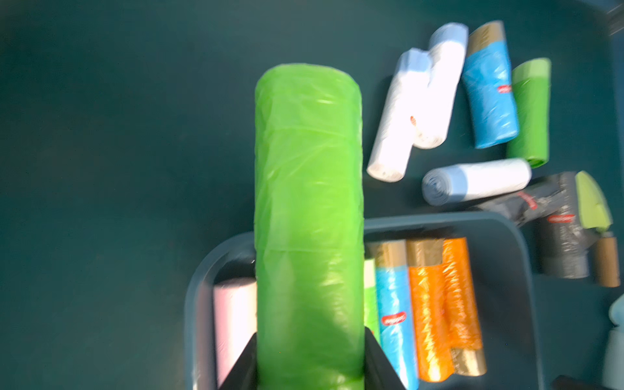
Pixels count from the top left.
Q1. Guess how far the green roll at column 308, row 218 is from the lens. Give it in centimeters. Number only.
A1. 7.5

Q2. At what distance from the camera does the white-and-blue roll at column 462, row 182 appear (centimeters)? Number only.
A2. 26.6

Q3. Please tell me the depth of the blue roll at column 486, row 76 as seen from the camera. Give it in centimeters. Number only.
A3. 28.8

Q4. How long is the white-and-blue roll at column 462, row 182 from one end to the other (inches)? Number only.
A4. 6.0

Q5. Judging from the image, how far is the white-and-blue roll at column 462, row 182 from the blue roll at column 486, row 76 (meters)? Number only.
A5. 0.143

